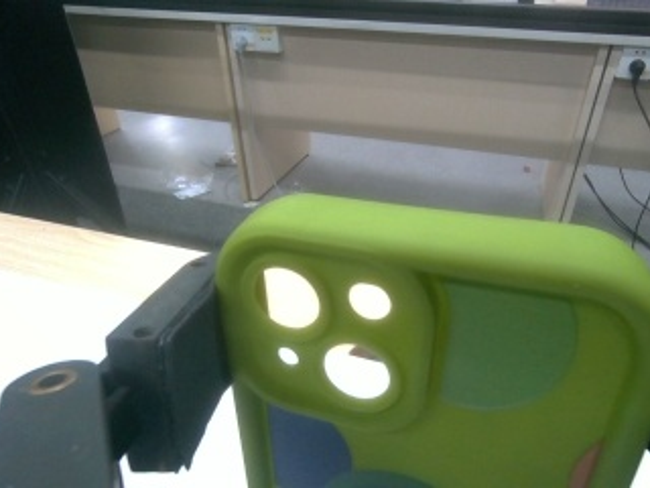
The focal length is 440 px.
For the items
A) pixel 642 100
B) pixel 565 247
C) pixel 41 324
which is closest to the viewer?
pixel 565 247

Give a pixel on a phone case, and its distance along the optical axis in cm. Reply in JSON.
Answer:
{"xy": [453, 344], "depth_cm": 7.3}

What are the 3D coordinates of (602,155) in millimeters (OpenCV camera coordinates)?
(841, -269, 1263)

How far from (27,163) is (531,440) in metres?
1.607

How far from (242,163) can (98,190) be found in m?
0.538

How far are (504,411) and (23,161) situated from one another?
5.252 feet

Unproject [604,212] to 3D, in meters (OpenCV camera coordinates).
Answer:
(1.052, -0.119, 1.569)

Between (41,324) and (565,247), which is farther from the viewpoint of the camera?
(41,324)

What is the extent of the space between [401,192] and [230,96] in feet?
2.558

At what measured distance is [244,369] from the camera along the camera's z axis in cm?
9.0

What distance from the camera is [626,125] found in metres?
1.187

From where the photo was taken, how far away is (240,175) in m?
1.806

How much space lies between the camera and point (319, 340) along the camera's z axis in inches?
3.21

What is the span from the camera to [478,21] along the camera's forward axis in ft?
3.437

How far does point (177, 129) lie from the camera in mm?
2590

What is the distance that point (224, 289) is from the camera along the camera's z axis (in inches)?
3.32

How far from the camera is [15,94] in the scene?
1282mm

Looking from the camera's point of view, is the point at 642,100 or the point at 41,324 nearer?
the point at 41,324
